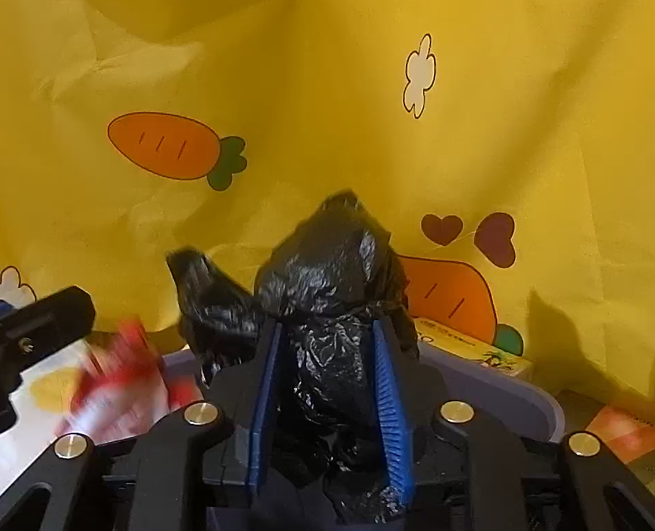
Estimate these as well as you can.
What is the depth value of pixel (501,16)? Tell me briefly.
In this image, the depth of pixel (501,16) is roughly 25cm.
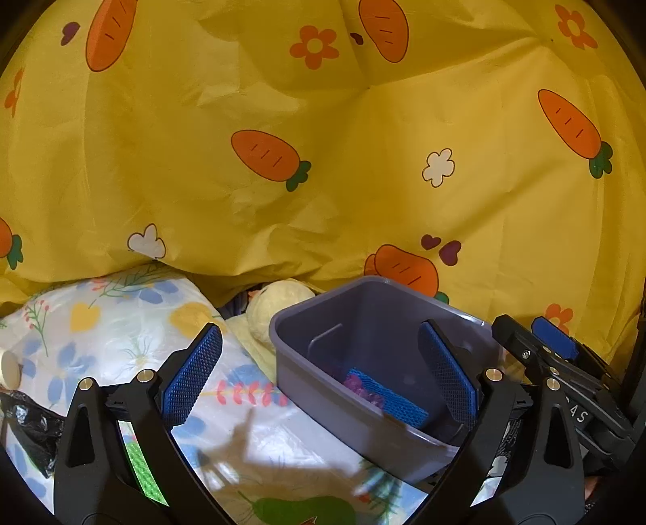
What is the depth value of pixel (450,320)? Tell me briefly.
In this image, the depth of pixel (450,320) is roughly 31cm.
